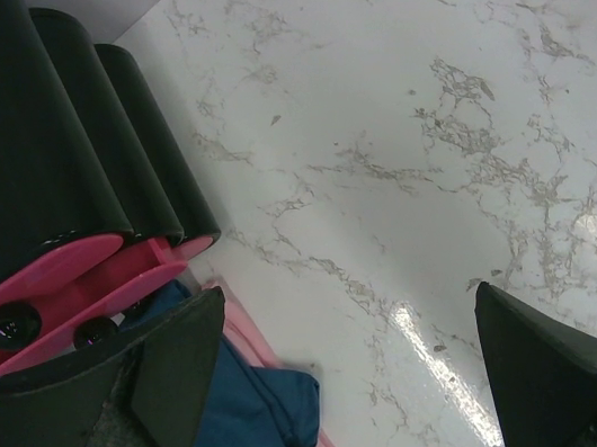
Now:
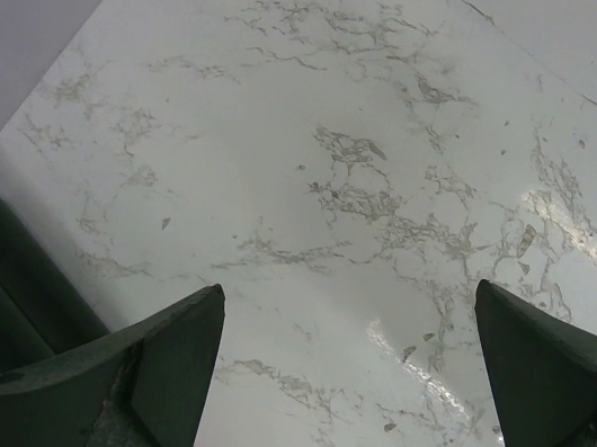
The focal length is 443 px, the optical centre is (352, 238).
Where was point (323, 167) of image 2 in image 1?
[433, 96]
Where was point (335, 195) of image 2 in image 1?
[437, 124]
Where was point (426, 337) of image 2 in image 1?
[493, 272]
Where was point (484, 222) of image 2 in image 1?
[575, 177]
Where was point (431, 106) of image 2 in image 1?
[549, 58]
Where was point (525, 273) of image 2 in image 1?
out of view
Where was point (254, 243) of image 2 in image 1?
[352, 153]
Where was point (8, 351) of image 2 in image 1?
[137, 184]
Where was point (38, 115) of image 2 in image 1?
[184, 2]
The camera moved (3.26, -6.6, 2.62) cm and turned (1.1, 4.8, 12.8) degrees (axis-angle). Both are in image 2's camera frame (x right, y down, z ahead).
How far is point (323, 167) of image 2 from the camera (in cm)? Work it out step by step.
Same point in image 1: (433, 96)
Lens distortion: small
Corrected for the turn = (433, 96) rotated by (-1.1, -4.8, -12.8) degrees = (363, 96)
Disparity in y = 96 - 167 = -71 px
Pixels from centre = 96 - 238 = -142 px
Depth = (focal length · move down - pixels from centre · move ahead) / disparity = (443 · (-6.6) - (-142) · 2.62) / (-71) = (-2923.8 - (-372.04)) / (-71) = -2551.76 / (-71) = 35.9 cm
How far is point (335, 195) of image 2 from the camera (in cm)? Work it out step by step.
Same point in image 1: (437, 124)
Lens distortion: small
Corrected for the turn = (437, 124) rotated by (-1.1, -4.8, -12.8) degrees = (373, 122)
Disparity in y = 122 - 195 = -73 px
Pixels from centre = 122 - 238 = -116 px
Depth = (focal length · move down - pixels from centre · move ahead) / disparity = (443 · (-6.6) - (-116) · 2.62) / (-73) = (-2923.8 - (-303.92)) / (-73) = -2619.88 / (-73) = 35.9 cm
